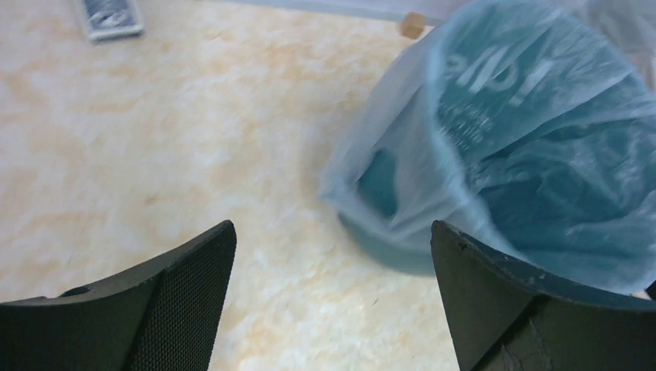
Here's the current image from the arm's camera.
The side of the gripper that the trash bag at (497,143) is on is the right.
Only counting the approach direction, the trash bag at (497,143) is forward of the fingertip plane by 20.0 cm.
